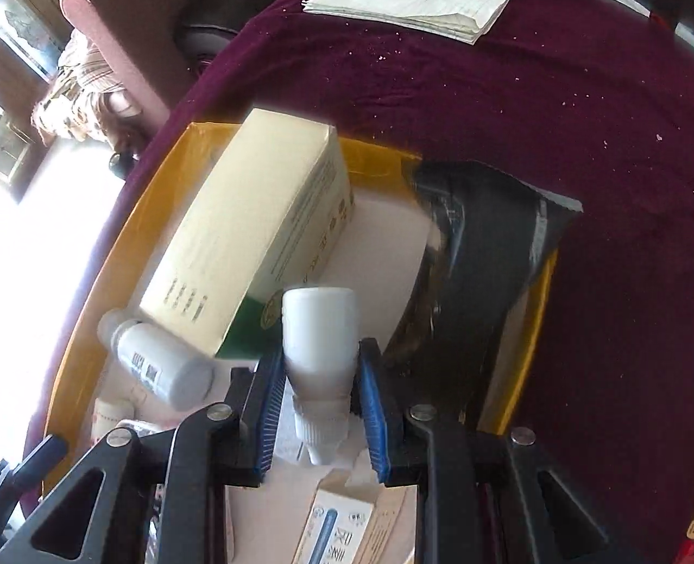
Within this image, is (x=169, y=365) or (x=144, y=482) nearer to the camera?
(x=144, y=482)

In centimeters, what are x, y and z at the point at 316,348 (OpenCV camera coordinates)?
(-0.9, 2.1, 10.3)

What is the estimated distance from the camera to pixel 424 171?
0.365 ft

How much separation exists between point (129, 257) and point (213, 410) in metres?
0.134

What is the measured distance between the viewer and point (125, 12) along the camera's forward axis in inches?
22.71

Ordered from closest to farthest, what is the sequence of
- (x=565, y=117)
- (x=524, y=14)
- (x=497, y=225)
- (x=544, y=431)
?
(x=497, y=225)
(x=544, y=431)
(x=565, y=117)
(x=524, y=14)

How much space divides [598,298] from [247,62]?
0.299 meters

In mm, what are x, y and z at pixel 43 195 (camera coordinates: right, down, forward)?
(-1970, -544, 1452)

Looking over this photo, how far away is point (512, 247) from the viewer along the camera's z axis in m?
0.097

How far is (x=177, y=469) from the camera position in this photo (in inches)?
2.14

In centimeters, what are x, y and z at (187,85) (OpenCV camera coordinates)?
(-57.6, -72.2, 96.9)

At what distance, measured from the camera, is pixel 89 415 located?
160 millimetres

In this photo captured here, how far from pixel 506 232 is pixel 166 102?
1246mm

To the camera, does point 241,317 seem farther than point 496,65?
No

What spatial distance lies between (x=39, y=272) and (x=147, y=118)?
1.102 metres

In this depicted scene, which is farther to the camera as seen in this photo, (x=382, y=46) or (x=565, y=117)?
(x=382, y=46)

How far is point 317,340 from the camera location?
103 millimetres

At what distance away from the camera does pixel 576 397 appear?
0.128 meters

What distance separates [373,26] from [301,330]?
264 mm

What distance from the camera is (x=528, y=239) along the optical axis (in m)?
0.096

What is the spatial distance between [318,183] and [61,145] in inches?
102.59

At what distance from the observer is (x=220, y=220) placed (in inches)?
4.02

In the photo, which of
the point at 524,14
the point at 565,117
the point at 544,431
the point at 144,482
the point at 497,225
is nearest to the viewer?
the point at 144,482
